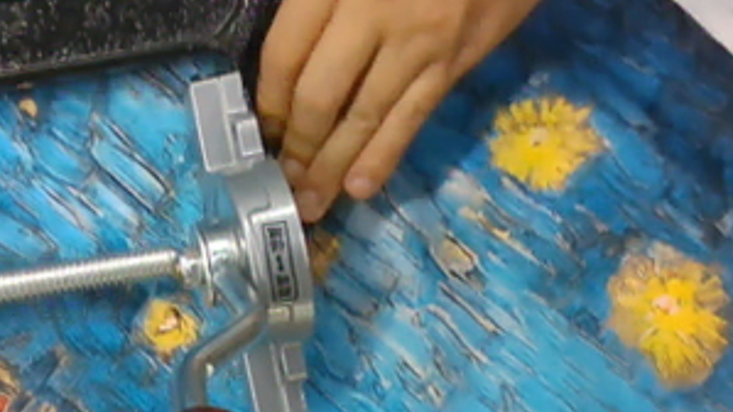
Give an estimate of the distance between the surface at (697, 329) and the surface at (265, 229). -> about 247 mm
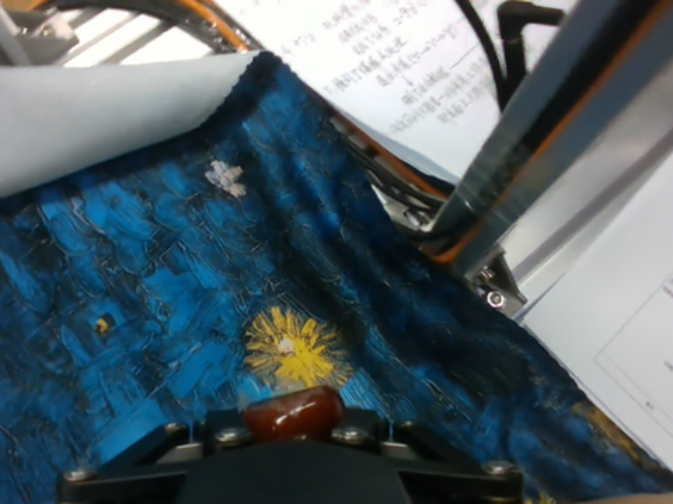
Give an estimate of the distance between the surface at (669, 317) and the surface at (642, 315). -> about 16 mm
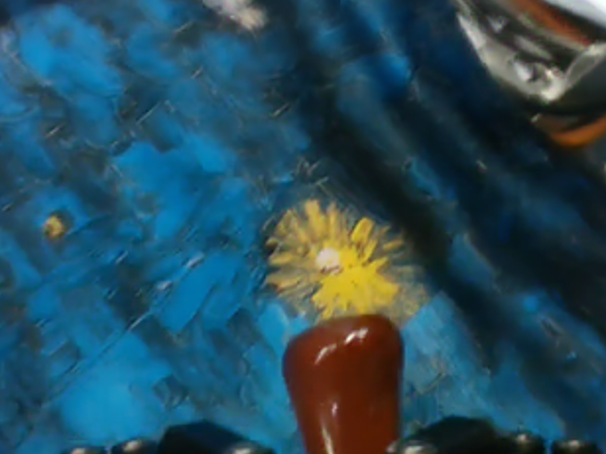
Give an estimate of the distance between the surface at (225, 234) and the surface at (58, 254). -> about 63 mm
